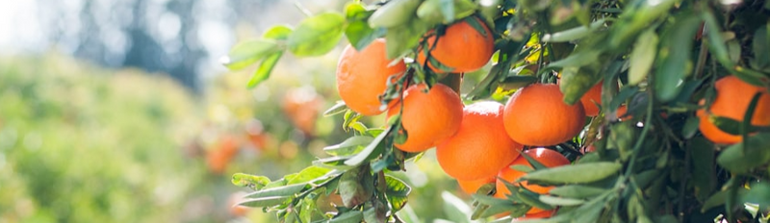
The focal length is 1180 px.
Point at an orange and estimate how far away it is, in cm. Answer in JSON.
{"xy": [477, 144], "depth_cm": 94.7}
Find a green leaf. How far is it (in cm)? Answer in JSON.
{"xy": [576, 173], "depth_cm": 82.3}
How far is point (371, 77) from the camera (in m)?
0.904
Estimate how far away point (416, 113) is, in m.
0.903
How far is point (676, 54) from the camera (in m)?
0.738
